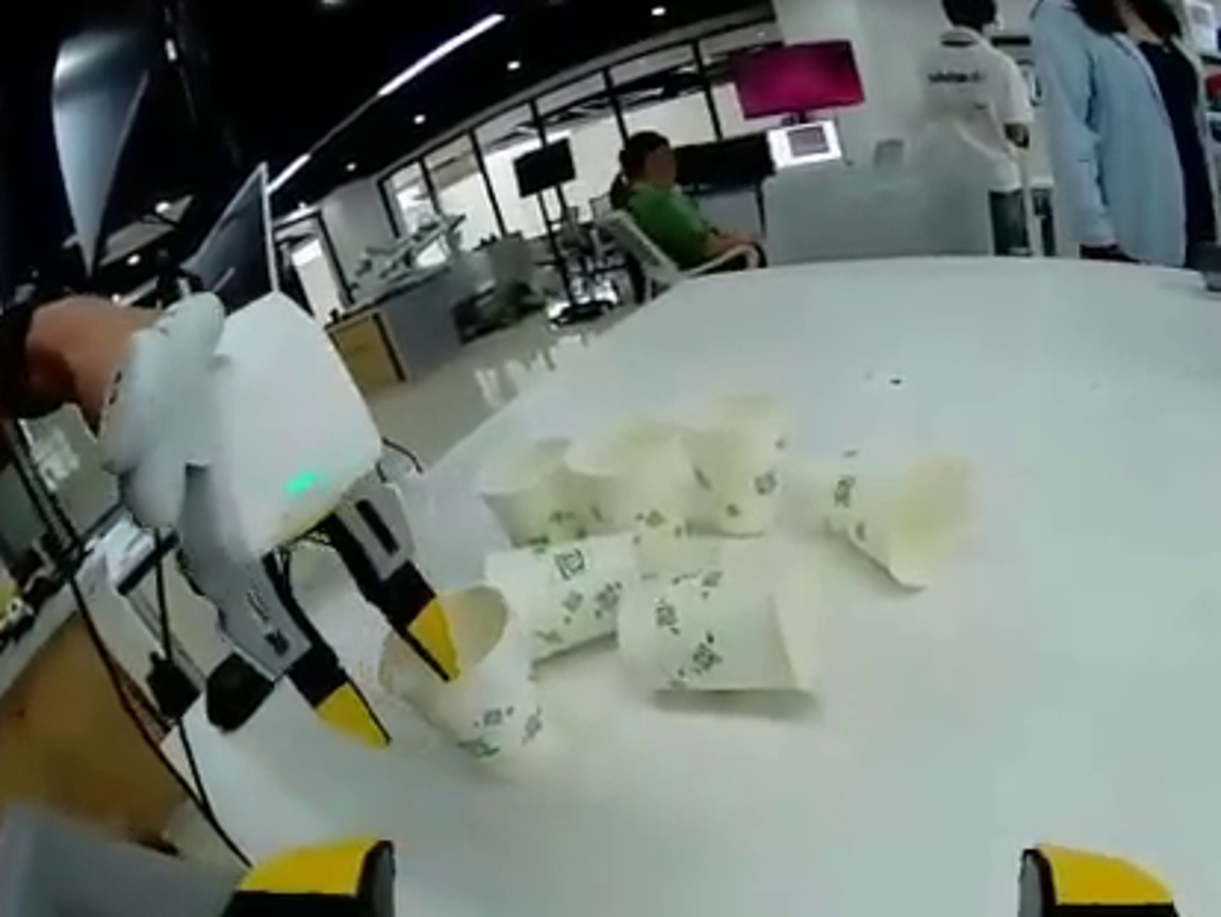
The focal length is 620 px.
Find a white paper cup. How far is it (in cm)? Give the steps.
Position in the image: (735, 443)
Edge pixels: (694, 465), (780, 465)
Size in pixels = 780 - 694 = 86 px
True size ~ 5.4 cm
Distance from the camera = focal length * true size / size in pixels = 620 * 5.4 / 86 = 38.9 cm
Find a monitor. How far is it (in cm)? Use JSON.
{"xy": [794, 78], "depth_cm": 226.8}
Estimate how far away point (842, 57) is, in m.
2.195
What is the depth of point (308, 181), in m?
4.146
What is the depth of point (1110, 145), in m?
0.897
